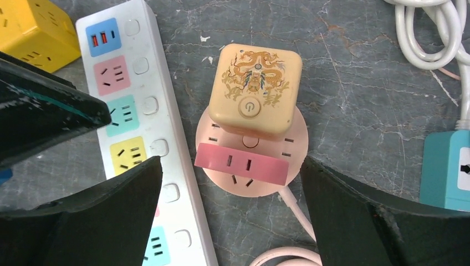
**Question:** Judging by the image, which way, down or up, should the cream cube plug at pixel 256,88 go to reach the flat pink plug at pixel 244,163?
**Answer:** down

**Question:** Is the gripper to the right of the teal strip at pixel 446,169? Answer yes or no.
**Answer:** no

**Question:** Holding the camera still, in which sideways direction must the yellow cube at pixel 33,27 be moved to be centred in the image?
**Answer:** right

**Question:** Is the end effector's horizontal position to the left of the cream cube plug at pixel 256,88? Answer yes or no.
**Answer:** yes

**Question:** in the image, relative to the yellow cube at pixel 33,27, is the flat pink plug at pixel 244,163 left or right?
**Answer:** right

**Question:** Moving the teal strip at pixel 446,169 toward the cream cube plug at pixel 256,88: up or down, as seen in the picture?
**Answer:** up

